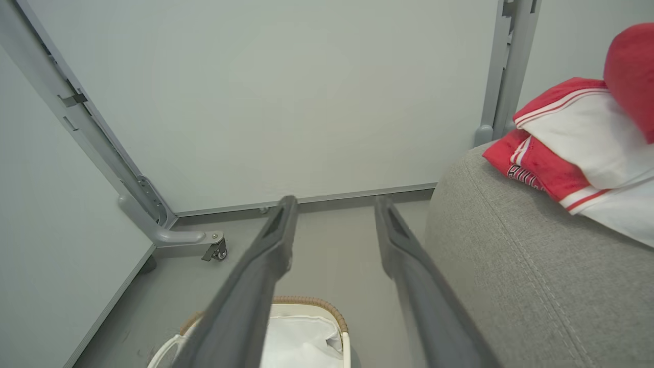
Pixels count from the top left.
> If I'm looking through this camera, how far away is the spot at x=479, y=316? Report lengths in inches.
9.8 inches.
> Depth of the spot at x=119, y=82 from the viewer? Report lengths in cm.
58.6 centimeters.
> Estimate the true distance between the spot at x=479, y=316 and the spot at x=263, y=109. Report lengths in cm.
57.0 centimeters.
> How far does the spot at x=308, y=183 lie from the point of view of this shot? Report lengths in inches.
28.9 inches.
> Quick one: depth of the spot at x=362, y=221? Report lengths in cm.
74.8 centimeters.
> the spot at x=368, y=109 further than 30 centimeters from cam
Yes.
